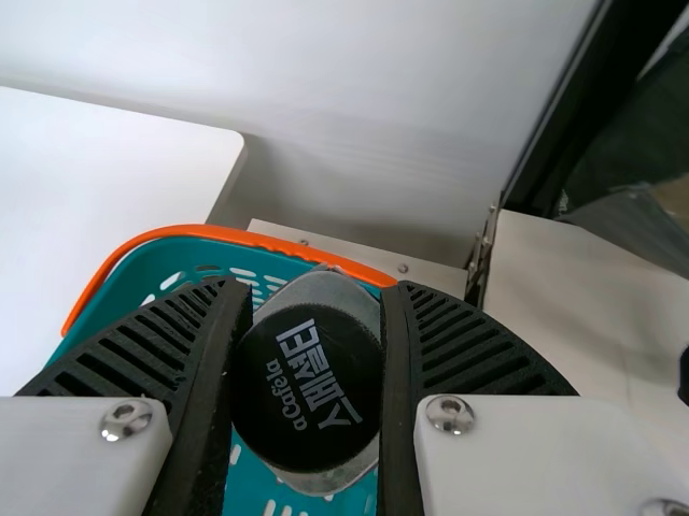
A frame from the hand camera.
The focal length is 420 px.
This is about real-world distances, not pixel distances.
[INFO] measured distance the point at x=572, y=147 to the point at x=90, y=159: 645 millimeters
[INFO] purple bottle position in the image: no purple bottle in this image
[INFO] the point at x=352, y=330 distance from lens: 101 millimeters
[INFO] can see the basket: yes
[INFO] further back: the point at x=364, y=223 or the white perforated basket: no white perforated basket in this image
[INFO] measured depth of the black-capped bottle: 100 millimeters
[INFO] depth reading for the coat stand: not in this picture
